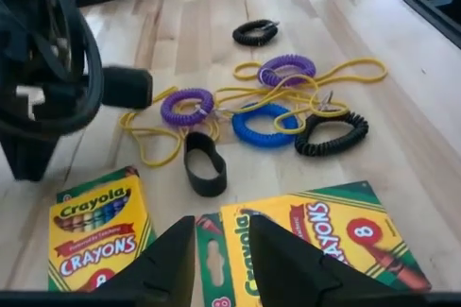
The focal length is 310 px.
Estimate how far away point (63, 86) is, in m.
0.23
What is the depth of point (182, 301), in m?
0.07
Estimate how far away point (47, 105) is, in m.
0.22
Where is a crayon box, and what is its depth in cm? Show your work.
Position in the image: (101, 228)
Endpoints: (49, 252), (148, 214)
Apparent span = √((148 - 49)² + (252 - 214)²) = 106 px
Physical span ≈ 7.1 cm
Distance = focal length · physical span / apparent span = 310 · 7.1 / 106 = 20.8 cm
